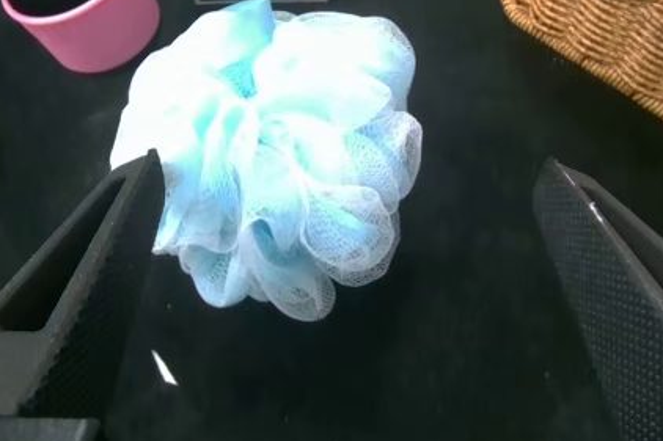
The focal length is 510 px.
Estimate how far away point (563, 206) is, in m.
0.11
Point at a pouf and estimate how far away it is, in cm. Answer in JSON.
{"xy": [275, 131], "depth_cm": 18.6}
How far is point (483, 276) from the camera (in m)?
0.24
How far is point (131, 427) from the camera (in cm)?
24.5
